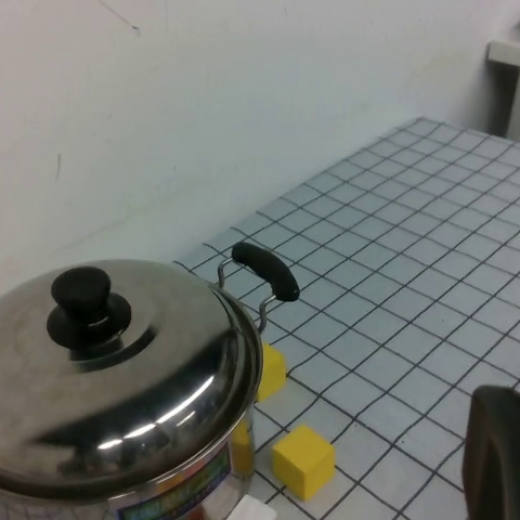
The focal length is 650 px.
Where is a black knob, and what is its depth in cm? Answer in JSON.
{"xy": [80, 289], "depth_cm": 41.4}
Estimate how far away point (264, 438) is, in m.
0.596
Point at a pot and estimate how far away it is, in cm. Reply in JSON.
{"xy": [94, 398], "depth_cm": 40.1}
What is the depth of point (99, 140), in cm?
64.3
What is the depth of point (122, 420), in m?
0.389
